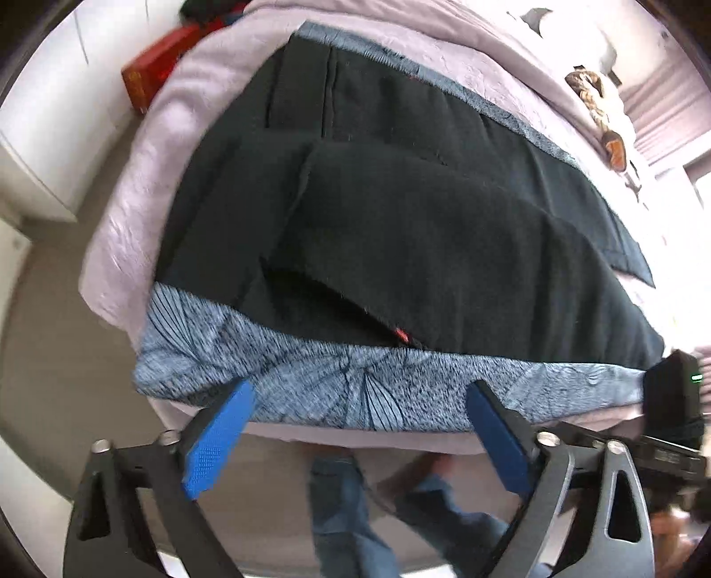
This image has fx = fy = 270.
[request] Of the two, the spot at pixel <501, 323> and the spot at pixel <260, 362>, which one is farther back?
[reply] the spot at pixel <501, 323>
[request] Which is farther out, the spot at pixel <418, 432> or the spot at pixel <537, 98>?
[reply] the spot at pixel <537, 98>
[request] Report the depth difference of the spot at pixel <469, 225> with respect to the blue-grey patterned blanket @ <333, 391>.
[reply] 1.2in
